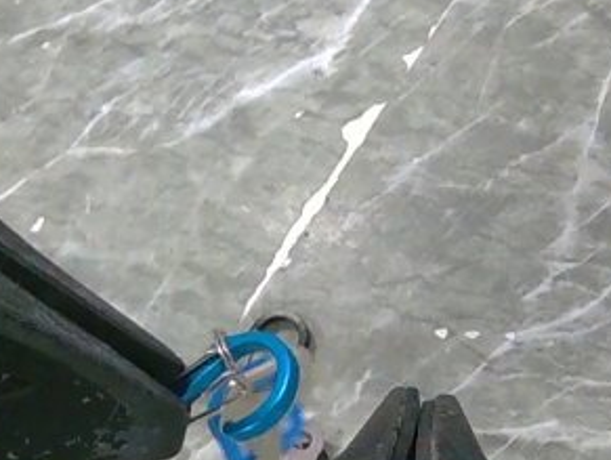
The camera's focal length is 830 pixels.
Prompt: Can you see whether the surface at (211,95) or the surface at (351,251) is farther from the camera?
Response: the surface at (211,95)

Prompt: Can you see whether the surface at (64,339) or the surface at (431,78) is farther from the camera?
Response: the surface at (431,78)

Prompt: For this image, determine the depth of the surface at (511,181). I need it in cm.
Response: 30.1 centimeters

Prompt: Report the depth value at the surface at (179,230). I need it in cm.
Response: 33.6 centimeters

Prompt: Camera-to-surface at (448,74) range in cm?
Response: 32.9 centimeters

Prompt: Based on this photo, what's the distance between the surface at (511,181) and the surface at (64,339) in cm?
Response: 20.2 centimeters

